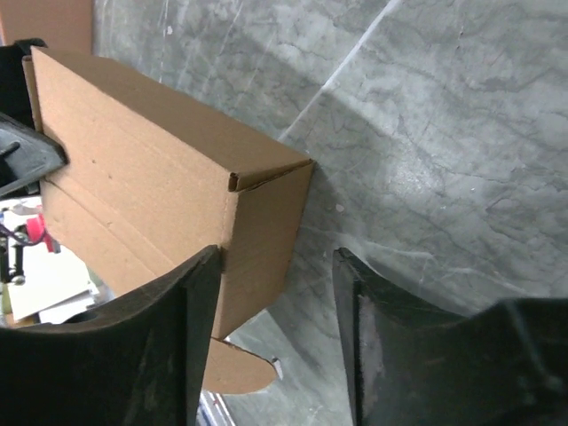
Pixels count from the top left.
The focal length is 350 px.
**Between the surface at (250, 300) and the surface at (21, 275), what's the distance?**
Just about 62.7 inches.

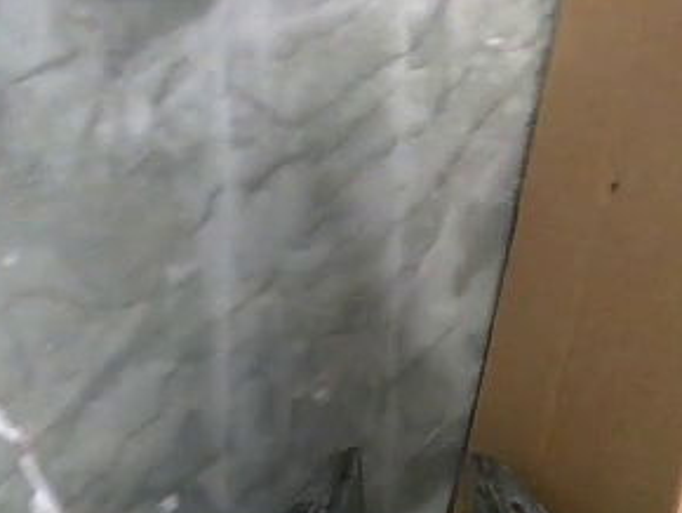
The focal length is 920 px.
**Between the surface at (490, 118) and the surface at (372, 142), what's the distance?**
Just about 0.9 inches.

